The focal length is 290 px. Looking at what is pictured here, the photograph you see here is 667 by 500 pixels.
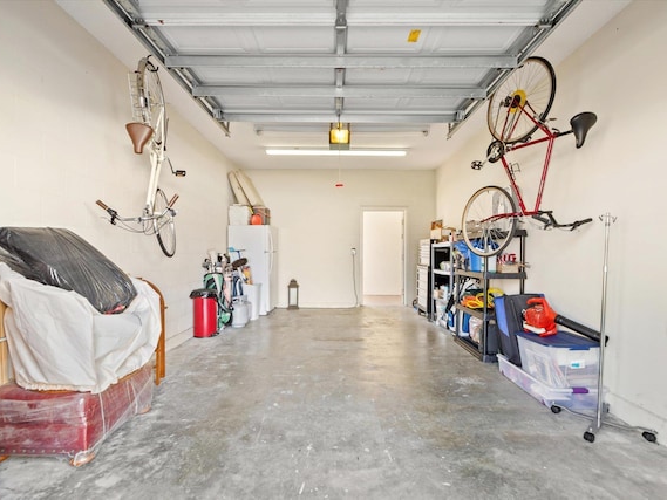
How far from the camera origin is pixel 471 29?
6.96 ft

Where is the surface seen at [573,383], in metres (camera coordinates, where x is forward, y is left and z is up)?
(2.14, -1.79, -1.00)

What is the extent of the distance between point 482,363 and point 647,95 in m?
2.53

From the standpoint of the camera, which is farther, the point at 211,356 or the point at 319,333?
the point at 319,333

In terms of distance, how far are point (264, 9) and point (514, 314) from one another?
10.2 ft

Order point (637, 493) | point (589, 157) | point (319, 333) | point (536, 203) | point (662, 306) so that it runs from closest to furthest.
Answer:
point (637, 493), point (662, 306), point (589, 157), point (536, 203), point (319, 333)

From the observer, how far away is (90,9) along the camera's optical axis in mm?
2128

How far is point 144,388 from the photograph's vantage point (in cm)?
209

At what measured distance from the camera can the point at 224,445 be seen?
1760 millimetres

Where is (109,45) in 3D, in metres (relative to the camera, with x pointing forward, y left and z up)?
(2.50, 1.89, 1.73)

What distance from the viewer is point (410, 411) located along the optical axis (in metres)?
2.12

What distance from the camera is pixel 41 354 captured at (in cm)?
158

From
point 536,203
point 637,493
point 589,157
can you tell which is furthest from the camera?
point 536,203

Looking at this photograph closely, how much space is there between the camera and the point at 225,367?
296 cm

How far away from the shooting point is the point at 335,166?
5969 mm

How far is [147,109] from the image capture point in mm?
2530

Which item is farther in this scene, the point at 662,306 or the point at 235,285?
the point at 235,285

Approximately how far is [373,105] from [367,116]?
0.14 metres

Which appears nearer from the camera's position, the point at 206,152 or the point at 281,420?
the point at 281,420

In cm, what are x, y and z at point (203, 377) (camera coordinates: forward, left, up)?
(272, 120, -118)

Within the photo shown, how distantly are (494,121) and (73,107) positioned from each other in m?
3.83

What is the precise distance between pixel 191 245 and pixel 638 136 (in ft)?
15.1

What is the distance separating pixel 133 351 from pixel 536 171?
3.77 m
